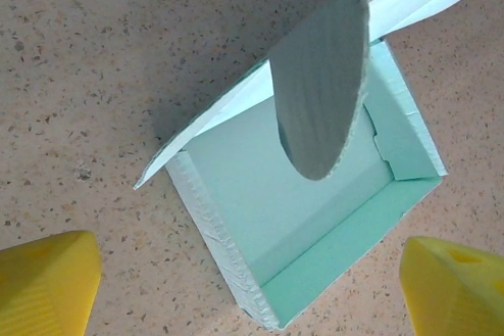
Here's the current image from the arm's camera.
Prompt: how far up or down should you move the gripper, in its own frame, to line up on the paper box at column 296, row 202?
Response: Down 9.5 centimetres.

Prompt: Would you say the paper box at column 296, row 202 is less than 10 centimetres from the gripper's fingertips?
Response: No.

